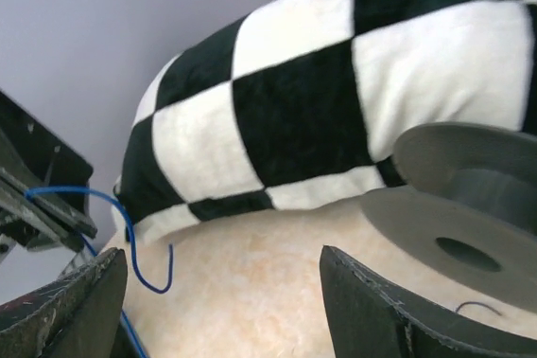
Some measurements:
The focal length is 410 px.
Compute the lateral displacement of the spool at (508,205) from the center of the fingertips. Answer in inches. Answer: 8.8in right
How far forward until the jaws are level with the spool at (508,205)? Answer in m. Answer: 0.123m
